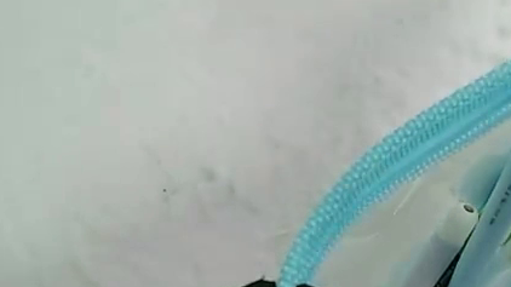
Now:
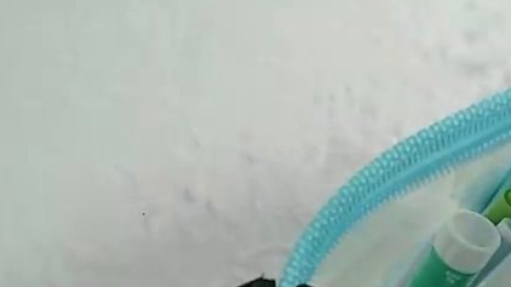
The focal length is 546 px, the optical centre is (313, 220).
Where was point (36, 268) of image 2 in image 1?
[56, 240]
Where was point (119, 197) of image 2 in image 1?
[141, 175]
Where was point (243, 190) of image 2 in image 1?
[266, 174]
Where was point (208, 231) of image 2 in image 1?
[229, 213]
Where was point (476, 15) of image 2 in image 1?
[509, 8]
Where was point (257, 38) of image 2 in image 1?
[286, 20]
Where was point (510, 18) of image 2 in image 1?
out of view
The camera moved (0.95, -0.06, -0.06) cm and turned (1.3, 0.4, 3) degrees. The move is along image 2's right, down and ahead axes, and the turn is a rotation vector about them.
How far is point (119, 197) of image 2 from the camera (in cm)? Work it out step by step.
Match in image 1: (141, 175)
Lens distortion: small
Corrected for the turn = (141, 175) rotated by (-1.3, -0.4, -3) degrees = (135, 197)
Parallax in x = 135 - 119 = 16 px
Pixels from centre = 135 - 313 = -178 px
Depth = (focal length · move right - pixels from centre · move ahead) / parallax = (546 · 0.95 - (-178) · (-0.06)) / 16 = (518.7 - 10.68) / 16 = 508.02 / 16 = 31.8 cm
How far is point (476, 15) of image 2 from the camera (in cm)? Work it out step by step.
Match in image 1: (509, 8)
Lens distortion: small
Corrected for the turn = (509, 8) rotated by (-1.3, -0.4, -3) degrees = (492, 13)
Parallax in x = 492 - 476 = 16 px
Pixels from centre = 492 - 313 = 179 px
Depth = (focal length · move right - pixels from centre · move ahead) / parallax = (546 · 0.95 - 179 · (-0.06)) / 16 = (518.7 - (-10.74)) / 16 = 529.44 / 16 = 33.1 cm
